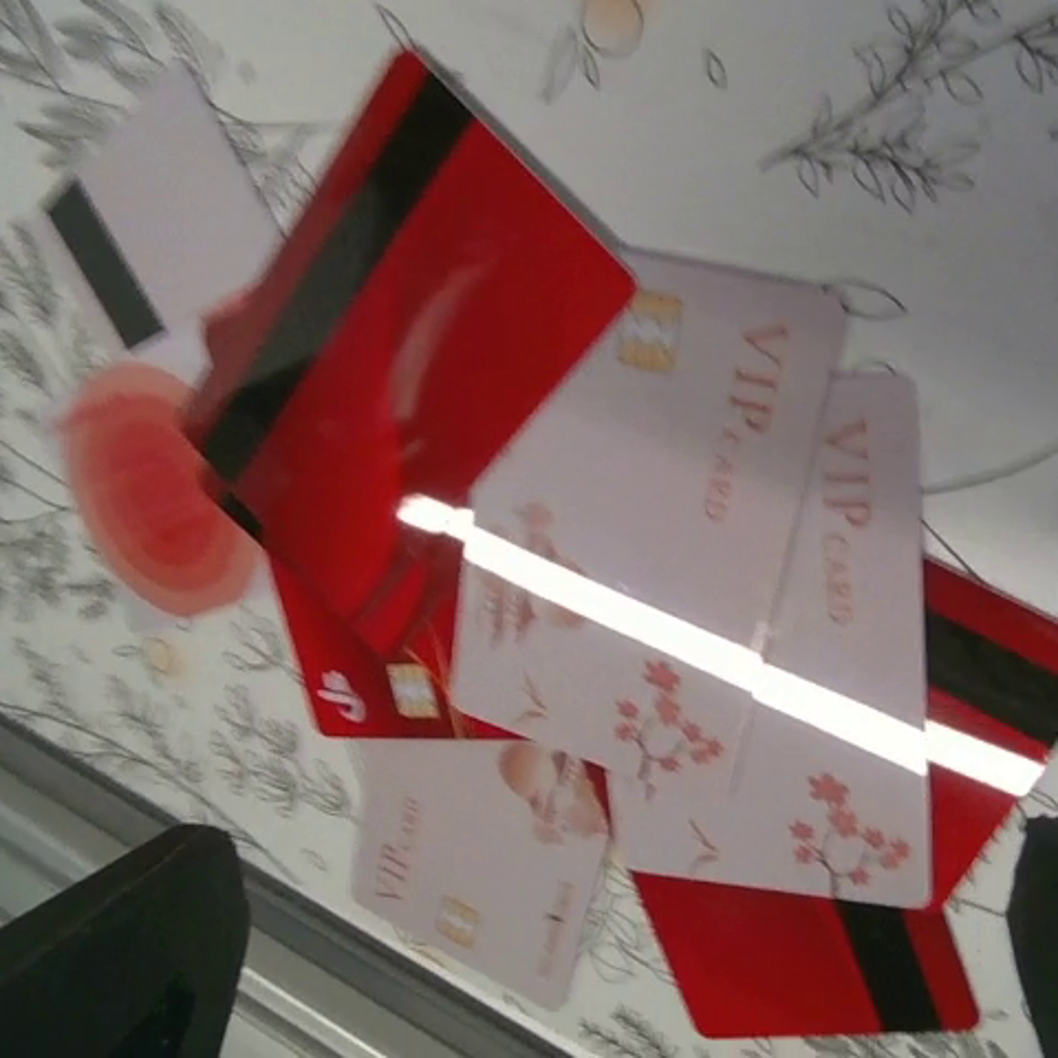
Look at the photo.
Left/right direction to push the red card @ (x=882, y=981) to the pale pink card @ (x=642, y=486): left.
Toward the red card @ (x=882, y=981), the pale pink card @ (x=642, y=486) must move in the image in this vertical direction: down.
